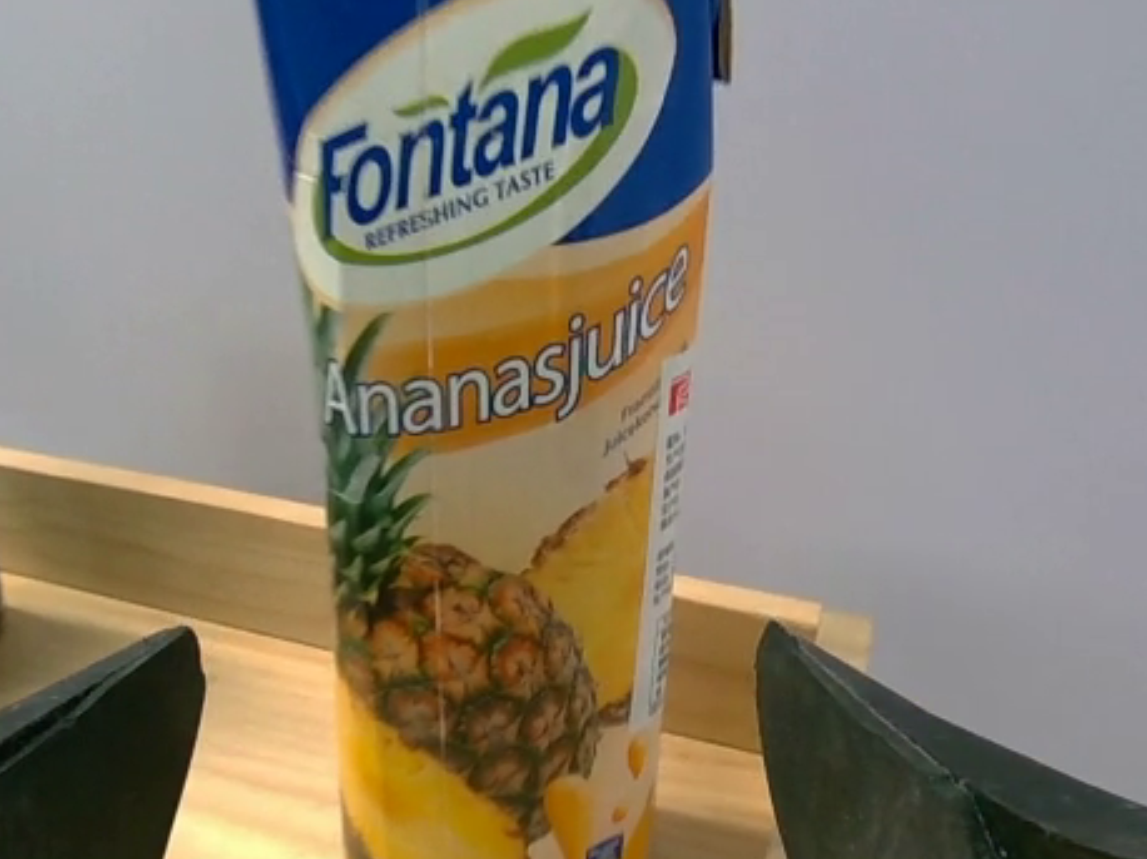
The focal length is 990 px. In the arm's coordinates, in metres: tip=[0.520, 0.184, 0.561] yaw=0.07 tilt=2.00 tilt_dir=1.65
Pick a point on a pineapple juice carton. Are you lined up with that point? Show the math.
Pineapple juice carton: at (492, 98)
Where the gripper would land if lowered straight down: below the image
Error right in the image ~ 0.003 m
Error up in the image ~ 0.026 m
Image right, in the arm's axes = (cos(yaw), sin(yaw)) = (cos(0.07), sin(0.07)) = (0.998, 0.070)
Image up, in the arm's axes = (-sin(yaw), cos(yaw)) = (-0.070, 0.998)
Move = error right * image right + error up * image up = 0.003 * (0.998, 0.070) + 0.026 * (-0.070, 0.998) = (0.001, 0.026) m
New position = tip + move = (0.520, 0.184) + (0.001, 0.026) = (0.521, 0.210) m
Distance to move = sqrt(0.001**2 + 0.026**2) = 0.026 m
Lined up (within 0.02 m)? 0.026 >= 0.02, so no
